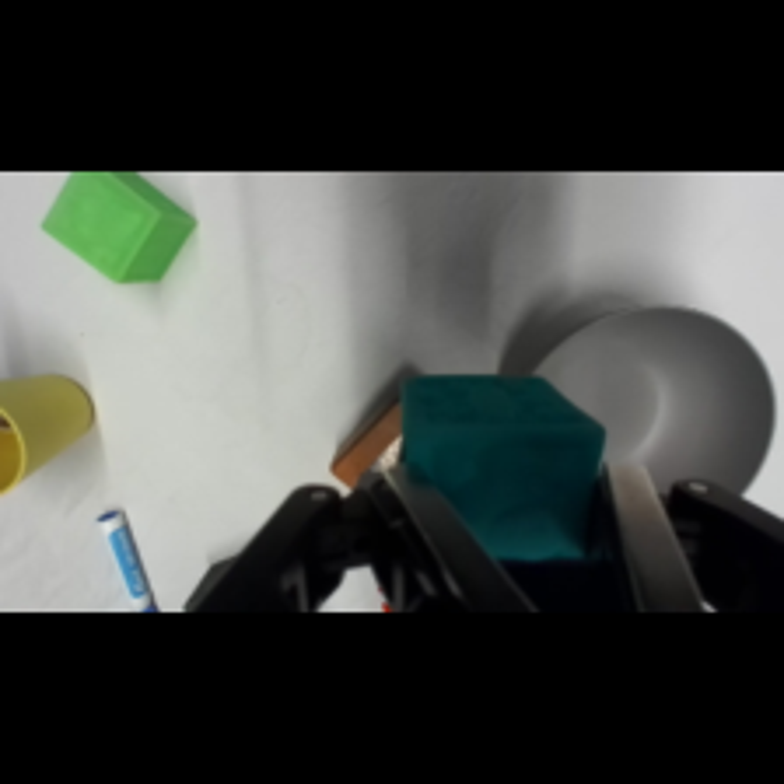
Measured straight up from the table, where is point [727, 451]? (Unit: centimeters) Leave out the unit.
3.3
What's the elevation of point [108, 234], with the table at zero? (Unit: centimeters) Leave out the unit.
5.2
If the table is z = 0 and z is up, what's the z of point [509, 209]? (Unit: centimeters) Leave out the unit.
0.0
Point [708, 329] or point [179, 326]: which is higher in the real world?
point [708, 329]
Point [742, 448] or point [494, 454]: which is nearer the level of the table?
point [742, 448]
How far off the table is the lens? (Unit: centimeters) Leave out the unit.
33.3
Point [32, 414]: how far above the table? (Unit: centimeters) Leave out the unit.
6.4
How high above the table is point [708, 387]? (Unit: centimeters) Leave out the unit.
2.2
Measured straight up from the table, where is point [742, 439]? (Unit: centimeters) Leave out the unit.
4.0
